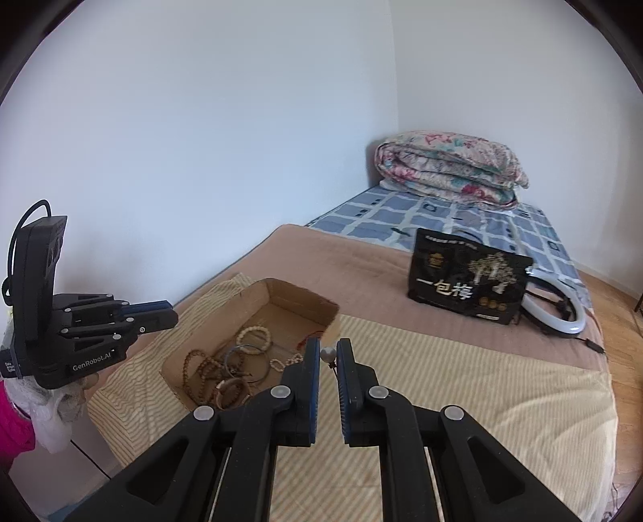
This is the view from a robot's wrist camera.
<question>Compare the depth of the pearl-like bead near [328, 353] and the shallow cardboard box near [305, 299]; which is closer to the camera?</question>
<answer>the pearl-like bead</answer>
<question>Pixel [383, 103] and the black printed bag near [466, 281]: which of them is farther from the lens?</question>
<answer>pixel [383, 103]</answer>
<question>Along the viewing direction, how far away is pixel [213, 400] in mm? No need to be exact.</question>
<answer>~299 millimetres</answer>
<question>What depth would a depth sensor at the camera report for pixel [272, 149] in mm? No need to be exact.</question>
<answer>~619 millimetres</answer>
<question>How long would a straight line from the pearl-like bead near [328, 353] to the black printed bag near [466, 281] be in mm? No need to be exact.</question>
<answer>~388 millimetres</answer>
